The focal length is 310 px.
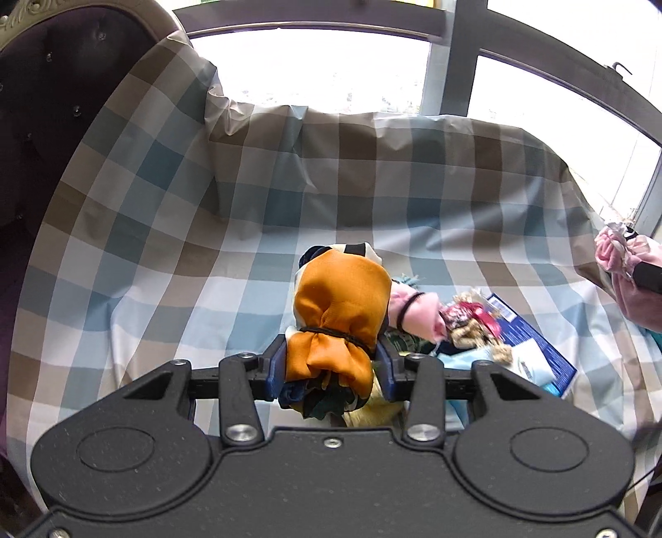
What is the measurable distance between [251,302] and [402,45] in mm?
664

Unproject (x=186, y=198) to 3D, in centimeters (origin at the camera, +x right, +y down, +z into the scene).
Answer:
(-24.3, -11.8, 45.7)

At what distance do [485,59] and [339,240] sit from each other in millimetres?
613

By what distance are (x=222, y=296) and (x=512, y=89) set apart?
843mm

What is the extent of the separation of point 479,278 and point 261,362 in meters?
0.445

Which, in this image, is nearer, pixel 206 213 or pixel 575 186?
pixel 206 213

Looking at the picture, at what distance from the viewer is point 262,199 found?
497mm

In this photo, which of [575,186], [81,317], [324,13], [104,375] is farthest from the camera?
[575,186]

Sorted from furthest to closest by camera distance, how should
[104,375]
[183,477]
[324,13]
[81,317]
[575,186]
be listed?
[575,186]
[324,13]
[81,317]
[104,375]
[183,477]

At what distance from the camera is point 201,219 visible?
480mm

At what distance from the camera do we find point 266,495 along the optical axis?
0.139ft

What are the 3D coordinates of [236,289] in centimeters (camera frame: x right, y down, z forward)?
(-13.8, 2.7, 42.0)

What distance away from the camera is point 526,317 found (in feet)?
1.314

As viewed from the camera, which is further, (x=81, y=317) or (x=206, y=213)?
(x=206, y=213)

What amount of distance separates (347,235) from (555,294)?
38.7 cm

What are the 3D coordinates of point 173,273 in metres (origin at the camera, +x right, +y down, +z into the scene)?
(-0.250, 0.006, 0.435)

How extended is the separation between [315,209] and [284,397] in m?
0.426

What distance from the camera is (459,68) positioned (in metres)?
0.502

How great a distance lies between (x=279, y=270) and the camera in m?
0.455

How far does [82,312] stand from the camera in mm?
339

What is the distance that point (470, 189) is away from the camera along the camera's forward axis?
1.678 feet

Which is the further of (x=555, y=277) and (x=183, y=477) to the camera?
(x=555, y=277)

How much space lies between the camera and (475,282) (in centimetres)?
45.7
